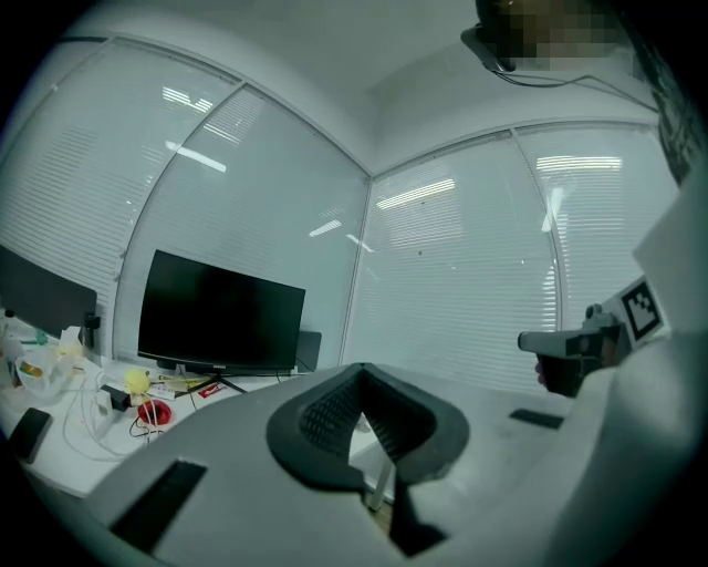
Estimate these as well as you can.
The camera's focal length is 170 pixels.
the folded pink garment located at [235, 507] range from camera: not in this picture
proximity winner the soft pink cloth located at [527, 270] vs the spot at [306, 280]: no soft pink cloth in this image
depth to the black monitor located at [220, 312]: 50.4 cm
